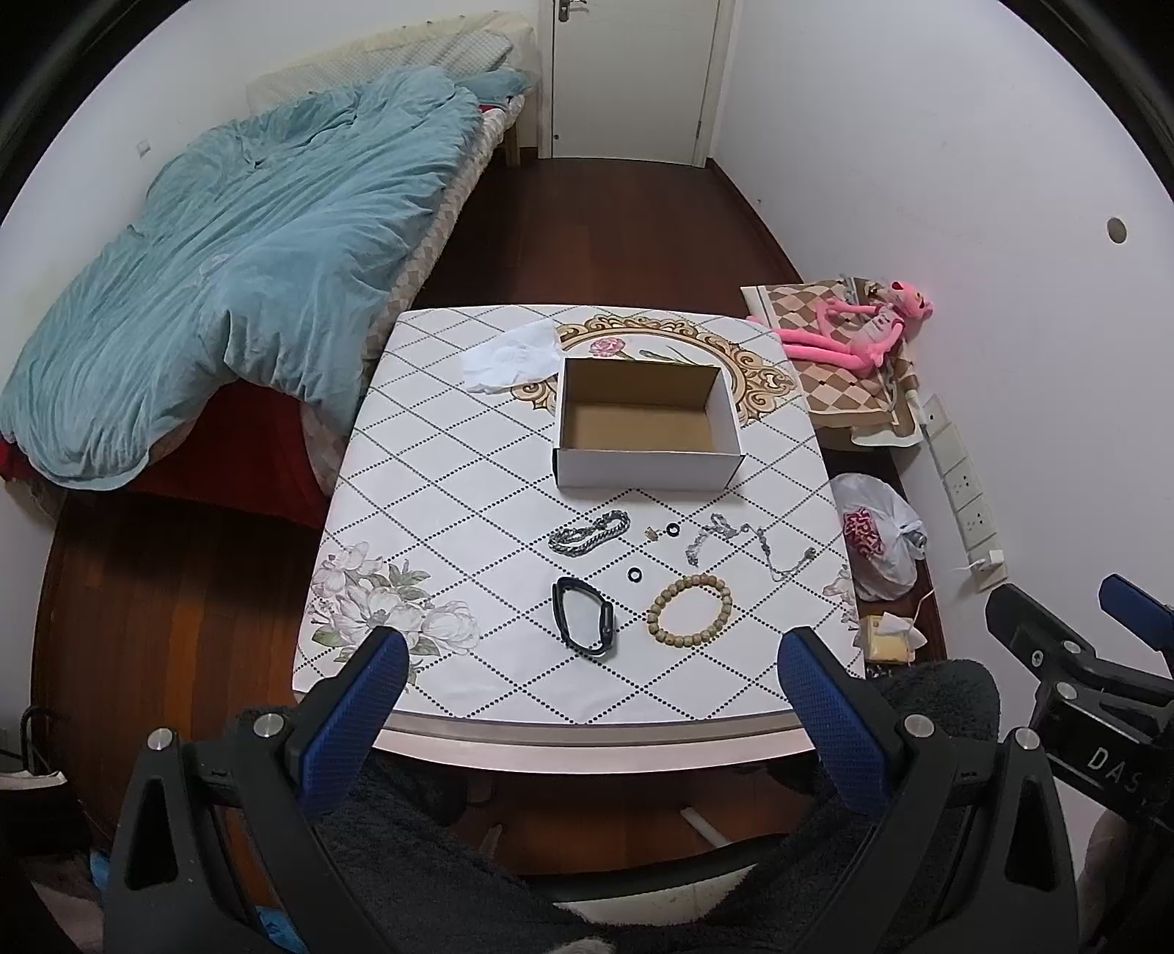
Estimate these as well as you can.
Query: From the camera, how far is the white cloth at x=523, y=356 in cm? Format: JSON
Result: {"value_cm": 53.8}
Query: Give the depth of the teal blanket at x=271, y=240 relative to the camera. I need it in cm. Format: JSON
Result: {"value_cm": 42.5}
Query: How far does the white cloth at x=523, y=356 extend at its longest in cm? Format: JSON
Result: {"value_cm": 12.5}
